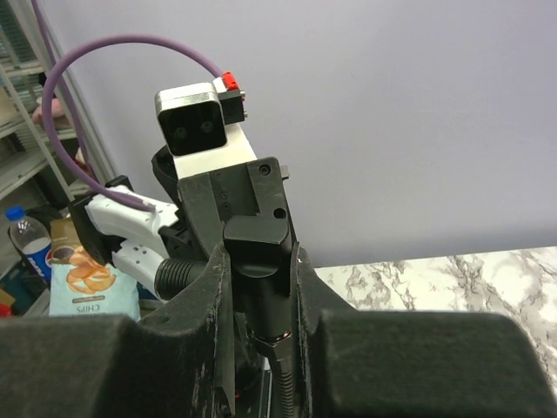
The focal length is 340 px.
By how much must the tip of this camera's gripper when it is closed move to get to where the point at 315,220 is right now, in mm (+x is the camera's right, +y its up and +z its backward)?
(80, -1, -585)

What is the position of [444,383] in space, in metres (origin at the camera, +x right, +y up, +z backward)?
(0.015, -0.015, -0.030)

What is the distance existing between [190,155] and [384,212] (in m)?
0.55

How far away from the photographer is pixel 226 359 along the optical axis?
0.292ft

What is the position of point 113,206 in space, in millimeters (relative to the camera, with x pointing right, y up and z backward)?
(-222, 5, -452)

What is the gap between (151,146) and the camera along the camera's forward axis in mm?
657

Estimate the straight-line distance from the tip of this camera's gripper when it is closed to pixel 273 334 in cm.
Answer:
3.5

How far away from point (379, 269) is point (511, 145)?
34.2cm

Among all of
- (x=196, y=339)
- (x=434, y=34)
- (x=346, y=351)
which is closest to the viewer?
(x=346, y=351)

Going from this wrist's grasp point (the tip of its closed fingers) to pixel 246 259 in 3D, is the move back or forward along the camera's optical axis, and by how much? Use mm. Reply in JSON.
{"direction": "back", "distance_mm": 25}

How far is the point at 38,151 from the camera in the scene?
2.51 m

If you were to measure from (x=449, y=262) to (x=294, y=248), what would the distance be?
2.197 ft

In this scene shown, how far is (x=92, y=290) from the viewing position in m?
0.65

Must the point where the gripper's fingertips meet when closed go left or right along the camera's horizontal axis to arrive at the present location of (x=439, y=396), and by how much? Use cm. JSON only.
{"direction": "right", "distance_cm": 2.0}

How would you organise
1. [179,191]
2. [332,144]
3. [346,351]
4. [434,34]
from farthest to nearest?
[332,144] → [434,34] → [179,191] → [346,351]

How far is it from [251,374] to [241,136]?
0.43 metres

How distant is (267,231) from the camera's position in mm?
123

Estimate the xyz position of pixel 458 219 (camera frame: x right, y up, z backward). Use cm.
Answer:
(37.3, -1.7, -71.5)

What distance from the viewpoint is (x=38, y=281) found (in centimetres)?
196.7

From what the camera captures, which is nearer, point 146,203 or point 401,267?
point 146,203

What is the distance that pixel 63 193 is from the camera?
2.49m

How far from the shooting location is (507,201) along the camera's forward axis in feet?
2.25

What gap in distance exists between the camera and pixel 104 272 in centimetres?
66.8

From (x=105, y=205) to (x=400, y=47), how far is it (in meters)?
0.51

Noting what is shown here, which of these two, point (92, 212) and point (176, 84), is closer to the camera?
point (92, 212)

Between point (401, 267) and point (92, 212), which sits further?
point (401, 267)

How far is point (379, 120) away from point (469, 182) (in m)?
0.23
